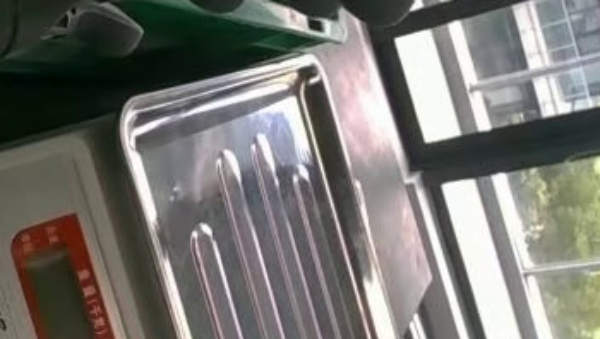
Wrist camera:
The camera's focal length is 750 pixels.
- How far is pixel (107, 189) from where the picture was taken?
A: 0.941 meters
B: 0.527 meters
C: 0.165 meters
D: 0.295 meters
- D
- How much distance separates the camera from pixel (102, 166)?
A: 0.469 meters
B: 0.294 meters
C: 0.748 meters
- B
- How far is pixel (144, 259) located from pixel (107, 189)?
A: 0.033 meters
B: 0.051 meters
C: 0.021 meters
D: 0.078 meters
- A
- How far away from the viewer does pixel (144, 259) sit?
A: 0.302 meters
B: 0.178 meters
- A
- How far does pixel (340, 231) lie from the point of view of this shot?
A: 0.246 meters
B: 0.490 meters
- B
